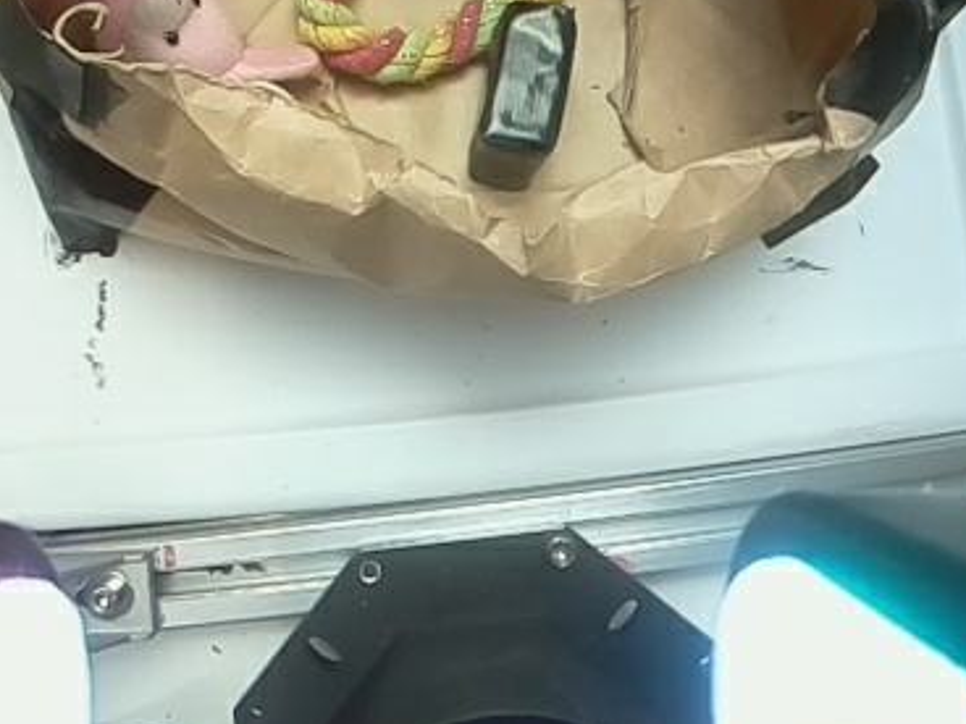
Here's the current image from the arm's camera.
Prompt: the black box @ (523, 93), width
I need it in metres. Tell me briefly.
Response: 0.023 m wide.

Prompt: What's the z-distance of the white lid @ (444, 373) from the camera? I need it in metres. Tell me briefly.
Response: Around 0.283 m.

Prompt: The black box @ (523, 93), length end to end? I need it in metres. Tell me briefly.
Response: It measures roughly 0.059 m.

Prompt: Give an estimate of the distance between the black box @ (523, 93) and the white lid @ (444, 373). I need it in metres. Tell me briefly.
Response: That's roughly 0.093 m.

